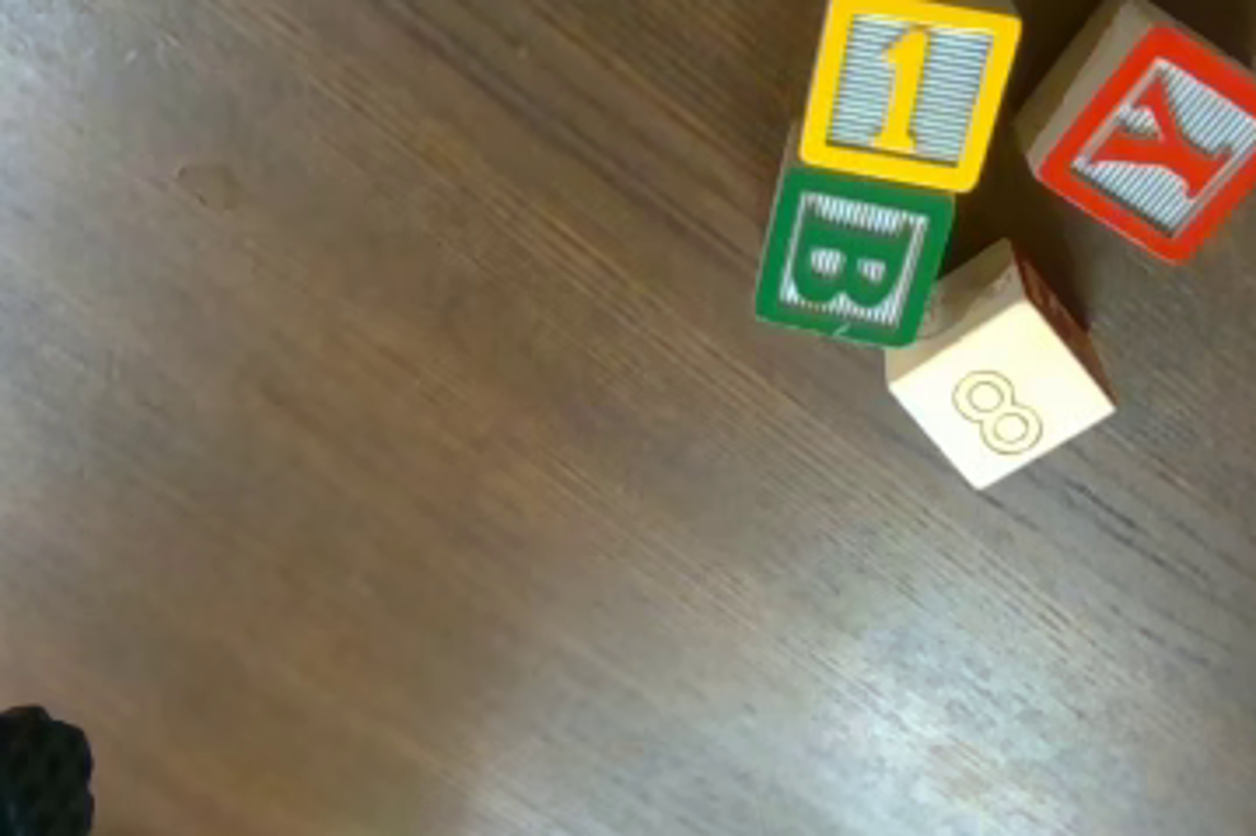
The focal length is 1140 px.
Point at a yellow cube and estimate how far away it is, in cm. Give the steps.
Position in the image: (918, 29)
Edge pixels: (819, 58), (1001, 94)
Size in the image = √((1001 - 819)² + (94 - 58)²) = 186 px
Actual size ≈ 3.0 cm
Distance from the camera = focal length · actual size / size in the image = 1140 · 3.0 / 186 = 18.4 cm
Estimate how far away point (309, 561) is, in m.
0.30
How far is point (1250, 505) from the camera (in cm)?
24.3
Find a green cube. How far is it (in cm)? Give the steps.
Position in the image: (858, 229)
Edge pixels: (767, 240), (934, 274)
Size in the image = √((934 - 767)² + (274 - 240)²) = 170 px
Actual size ≈ 3.0 cm
Distance from the camera = focal length · actual size / size in the image = 1140 · 3.0 / 170 = 20.1 cm
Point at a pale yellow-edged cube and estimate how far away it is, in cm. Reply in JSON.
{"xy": [998, 383], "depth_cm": 20.7}
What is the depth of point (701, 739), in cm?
30.4
